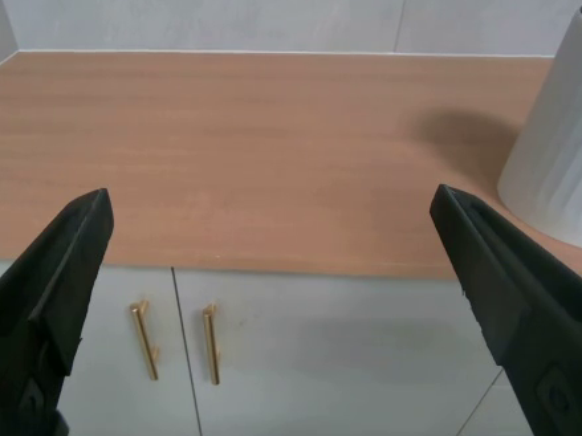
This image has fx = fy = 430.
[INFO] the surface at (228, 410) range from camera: 684 mm.
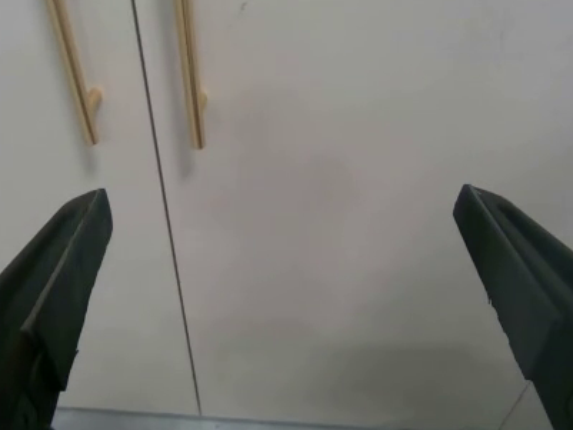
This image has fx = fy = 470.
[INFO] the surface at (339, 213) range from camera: 393 mm.
